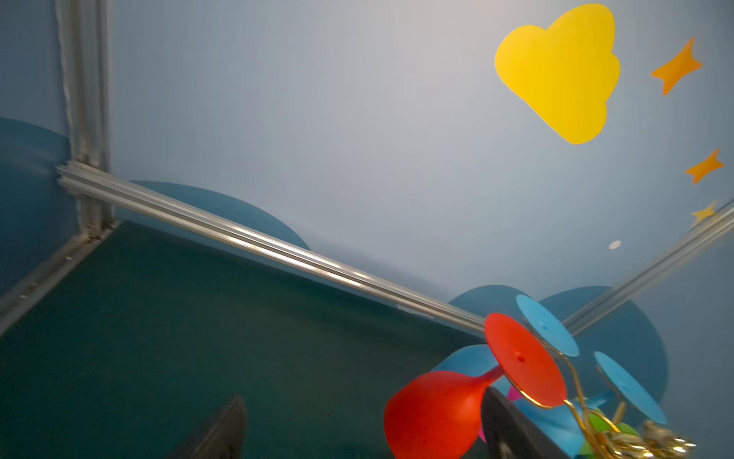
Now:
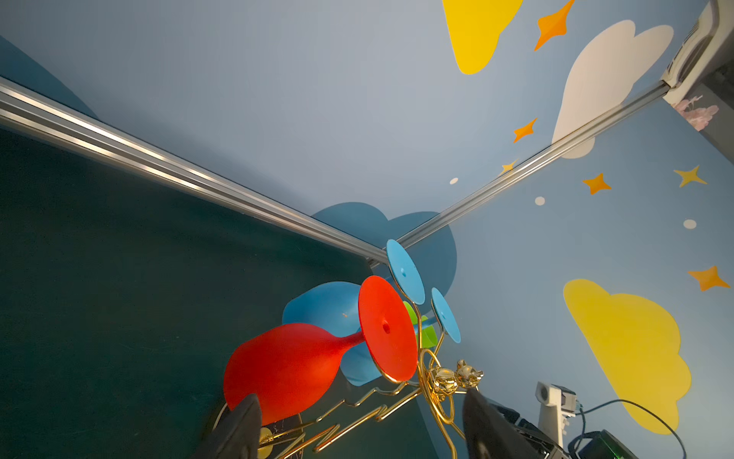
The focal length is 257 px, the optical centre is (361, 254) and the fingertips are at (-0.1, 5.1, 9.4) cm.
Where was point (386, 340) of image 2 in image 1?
[522, 368]
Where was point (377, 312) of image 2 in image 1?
[508, 344]
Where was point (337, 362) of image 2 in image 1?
[478, 400]
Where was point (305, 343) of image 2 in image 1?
[445, 386]
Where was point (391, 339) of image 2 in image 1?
[527, 367]
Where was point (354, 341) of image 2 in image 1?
[492, 377]
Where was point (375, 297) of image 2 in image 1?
[503, 330]
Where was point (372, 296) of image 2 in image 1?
[500, 330]
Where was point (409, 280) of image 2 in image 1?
[552, 333]
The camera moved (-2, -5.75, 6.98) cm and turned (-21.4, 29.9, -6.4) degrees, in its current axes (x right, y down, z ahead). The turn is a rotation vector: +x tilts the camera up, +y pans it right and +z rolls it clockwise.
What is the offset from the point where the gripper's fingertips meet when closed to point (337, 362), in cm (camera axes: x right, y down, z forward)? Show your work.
Match in image 1: (478, 400)
Lens distortion: small
Corrected for the turn = (478, 400) rotated by (21.4, -29.9, 6.4) degrees = (322, 287)
Disparity in y = 287 - 362 = -75 px
Pixels from centre = 287 - 254 = 33 px
Depth = (focal length * move down - pixels from centre * move ahead) / disparity = (257 * (-5.75) - 33 * 6.98) / (-75) = (-1477.75 - 230.34) / (-75) = -1708.09 / (-75) = 22.8 cm
Right of the camera ≈ -2.1 cm
Down from the camera ≈ 8.9 cm
Offset = (right, down, depth) - fingertips = (-2.1, 8.9, 22.8) - (-0.1, 5.1, 9.4) = (-2.0, 3.8, 13.4) cm
Between the fingers? no
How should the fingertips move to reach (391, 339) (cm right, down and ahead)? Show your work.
Match in image 1: (527, 367)
Lens distortion: small
Corrected for the turn = (527, 367) rotated by (21.4, -29.9, 6.4) degrees = (362, 262)
Disparity in y = 262 - 339 = -77 px
Pixels from centre = 262 - 254 = 8 px
Depth = (focal length * move down - pixels from centre * move ahead) / disparity = (257 * (-5.75) - 8 * 6.98) / (-77) = (-1477.75 - 55.84) / (-77) = -1533.59 / (-77) = 19.9 cm
Right of the camera ≈ 2.3 cm
Down from the camera ≈ 6.1 cm
Offset = (right, down, depth) - fingertips = (2.3, 6.1, 19.9) - (-0.1, 5.1, 9.4) = (2.4, 1.0, 10.5) cm
Between the fingers? no
